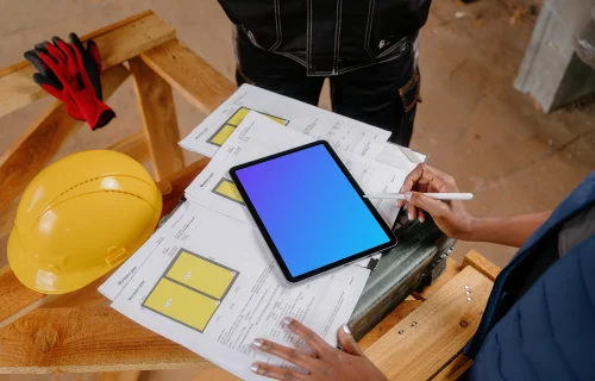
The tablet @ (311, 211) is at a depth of 1.34 m.
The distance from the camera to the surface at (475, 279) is 1.39 m.
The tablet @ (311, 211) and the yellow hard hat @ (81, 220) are 0.37 m apart.
